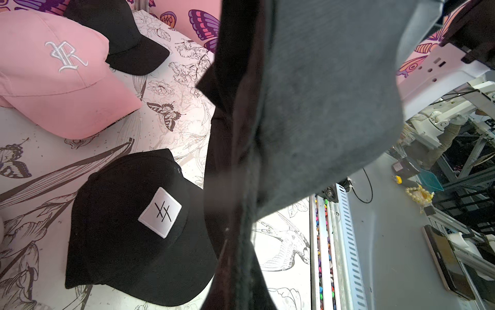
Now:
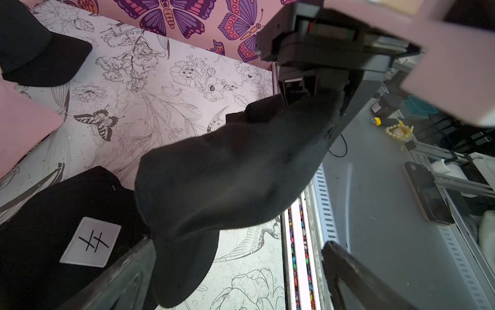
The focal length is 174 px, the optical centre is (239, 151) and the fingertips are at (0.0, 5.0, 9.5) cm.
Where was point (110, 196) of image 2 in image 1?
[176, 177]
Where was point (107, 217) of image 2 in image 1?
[174, 194]
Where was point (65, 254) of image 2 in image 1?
[143, 214]
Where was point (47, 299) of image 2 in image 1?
[121, 250]
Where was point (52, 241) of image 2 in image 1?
[135, 200]
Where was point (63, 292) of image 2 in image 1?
[133, 249]
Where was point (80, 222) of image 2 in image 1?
[157, 190]
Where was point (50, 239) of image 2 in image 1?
[133, 196]
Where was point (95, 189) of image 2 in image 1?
[167, 166]
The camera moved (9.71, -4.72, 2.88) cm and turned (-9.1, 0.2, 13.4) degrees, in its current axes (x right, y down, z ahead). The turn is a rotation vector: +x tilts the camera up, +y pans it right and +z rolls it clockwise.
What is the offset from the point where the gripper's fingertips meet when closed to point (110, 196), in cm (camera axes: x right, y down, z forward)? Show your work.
Match in image 1: (176, 177)
Lens distortion: small
With the camera's turn undone = (176, 177) rotated by (9.1, -0.2, -13.4) degrees = (181, 163)
Parallax in x = 181 - 110 = 71 px
Pixels from centre = 181 - 239 = -58 px
Depth = (focal length × move right - pixels from centre × move ahead) / parallax = (174 × 9.71 - (-58) × 2.88) / 71 = (1689.54 - (-167.04)) / 71 = 1856.58 / 71 = 26.1 cm
Right of the camera ≈ -19.2 cm
Down from the camera ≈ 6.4 cm
Offset = (right, down, depth) - fingertips = (-19.2, 6.4, 26.1) - (0.0, 5.0, 9.5) = (-19.2, 1.4, 16.6) cm
Would closing now pinch that exact spot? no
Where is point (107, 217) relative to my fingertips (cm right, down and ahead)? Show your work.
Match in image 1: (174, 194)
Lens distortion: small
With the camera's turn undone = (174, 194) rotated by (9.1, -0.2, -13.4) degrees = (184, 179)
Parallax in x = 184 - 107 = 77 px
Pixels from centre = 184 - 239 = -55 px
Depth = (focal length × move right - pixels from centre × move ahead) / parallax = (174 × 9.71 - (-55) × 2.88) / 77 = (1689.54 - (-158.4)) / 77 = 1847.94 / 77 = 24.0 cm
Right of the camera ≈ -18.1 cm
Down from the camera ≈ 8.6 cm
Offset = (right, down, depth) - fingertips = (-18.1, 8.6, 24.0) - (0.0, 5.0, 9.5) = (-18.1, 3.6, 14.5) cm
Would closing now pinch that exact spot? no
